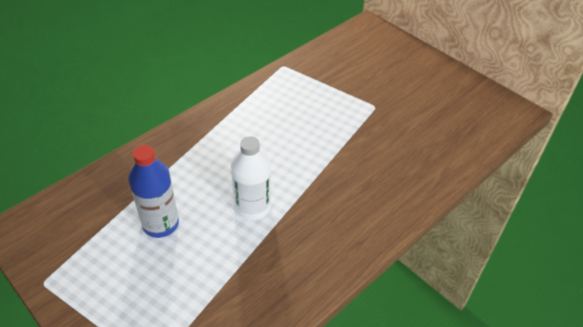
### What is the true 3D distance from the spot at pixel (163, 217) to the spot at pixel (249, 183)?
around 14.7 cm

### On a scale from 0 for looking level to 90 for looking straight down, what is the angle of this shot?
around 48°

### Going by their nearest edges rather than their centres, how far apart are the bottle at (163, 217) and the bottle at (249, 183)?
around 9.4 cm

